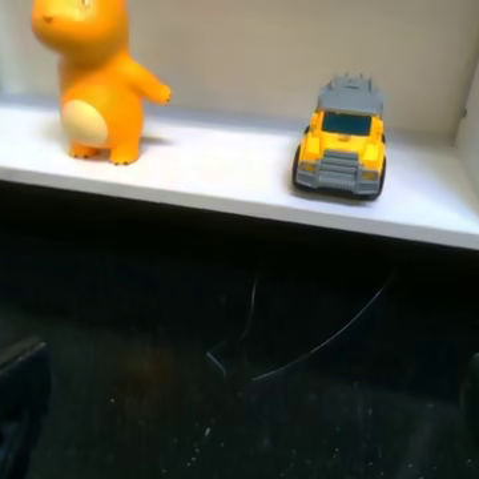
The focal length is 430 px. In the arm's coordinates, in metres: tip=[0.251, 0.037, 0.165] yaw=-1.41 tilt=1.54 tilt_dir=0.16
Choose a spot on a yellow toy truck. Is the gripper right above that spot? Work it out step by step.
Yellow toy truck: pixel (347, 133)
Where the gripper would land: below the picture
Gap right in the picture ≈ 0.061 m
Gap up in the picture ≈ 0.225 m
Picture right, in the arm's axes = (cos(yaw), sin(yaw)) = (cos(-1.41), sin(-1.41)) = (0.160, -0.987)
Picture up, in the arm's axes = (-sin(yaw), cos(yaw)) = (0.987, 0.160)
Move = gap right × picture right + gap up × picture up = 0.061 × (0.160, -0.987) + 0.225 × (0.987, 0.160) = (0.232, -0.024) m
Goal = tip + move = (0.251, 0.037) + (0.232, -0.024) = (0.483, 0.013) m
Distance to move = √(0.232² + (-0.024)²) = 0.233 m
Lined up (within 0.02 m)? 0.233 ≥ 0.02, so no
